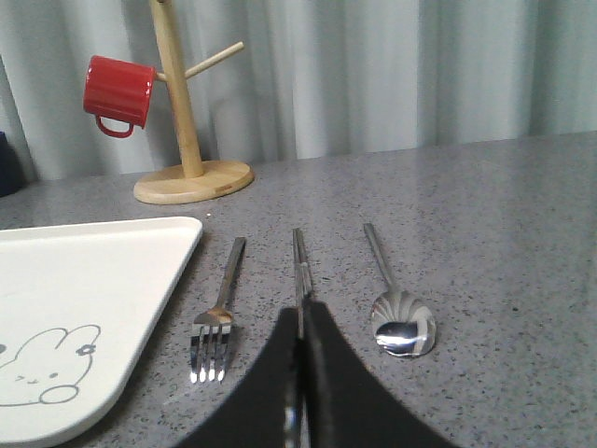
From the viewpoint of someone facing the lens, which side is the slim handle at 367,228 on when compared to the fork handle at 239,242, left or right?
left
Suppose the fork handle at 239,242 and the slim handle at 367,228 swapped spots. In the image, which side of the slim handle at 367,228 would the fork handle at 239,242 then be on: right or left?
right
